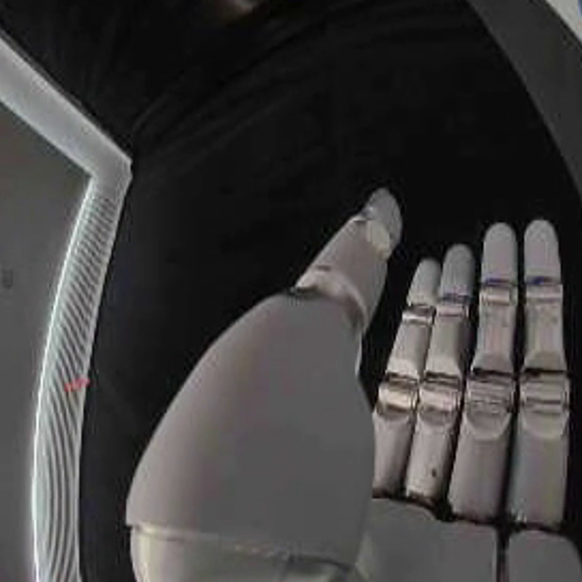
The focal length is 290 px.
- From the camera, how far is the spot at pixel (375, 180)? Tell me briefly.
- The depth is 0.72 meters.
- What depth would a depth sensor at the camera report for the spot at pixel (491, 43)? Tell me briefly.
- Maybe 0.65 meters.
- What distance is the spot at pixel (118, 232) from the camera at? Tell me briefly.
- About 1.54 meters from the camera.
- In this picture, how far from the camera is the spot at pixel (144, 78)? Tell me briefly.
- About 1.30 meters from the camera.
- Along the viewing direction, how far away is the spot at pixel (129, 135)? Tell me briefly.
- That's 1.59 meters.
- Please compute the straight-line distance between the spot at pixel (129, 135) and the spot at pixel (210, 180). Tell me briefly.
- roughly 0.91 meters
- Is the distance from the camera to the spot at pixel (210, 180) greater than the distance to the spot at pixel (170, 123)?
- No.
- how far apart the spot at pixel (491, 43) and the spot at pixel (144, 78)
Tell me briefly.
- roughly 1.54 meters
